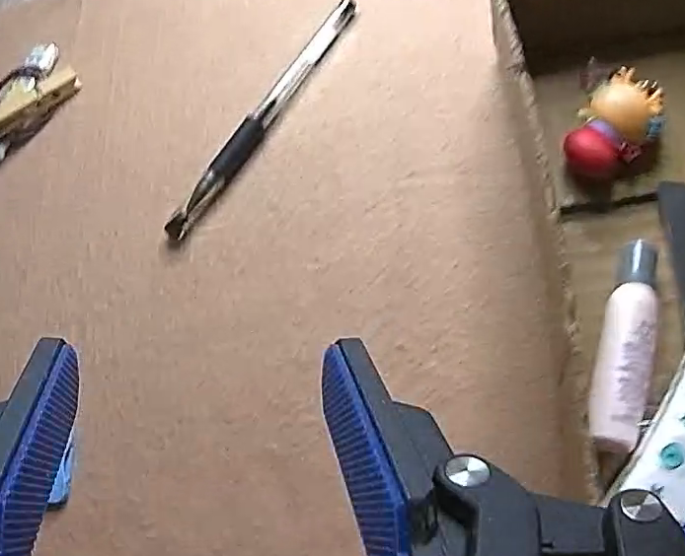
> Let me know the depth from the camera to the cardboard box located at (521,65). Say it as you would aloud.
nineteen centimetres
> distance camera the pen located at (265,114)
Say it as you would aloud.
twenty-eight centimetres
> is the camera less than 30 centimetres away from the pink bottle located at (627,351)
yes
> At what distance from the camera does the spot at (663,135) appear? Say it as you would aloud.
twenty-three centimetres
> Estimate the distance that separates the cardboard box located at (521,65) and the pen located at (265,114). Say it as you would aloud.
thirteen centimetres
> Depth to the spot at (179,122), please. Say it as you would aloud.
twenty-nine centimetres
